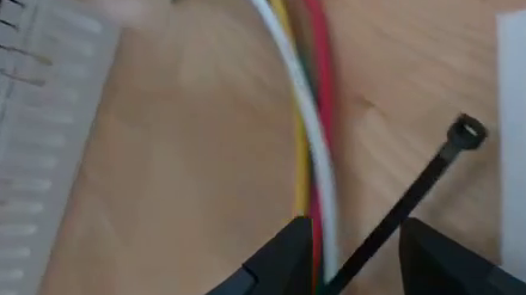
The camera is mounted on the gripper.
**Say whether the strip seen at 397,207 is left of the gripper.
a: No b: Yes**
a

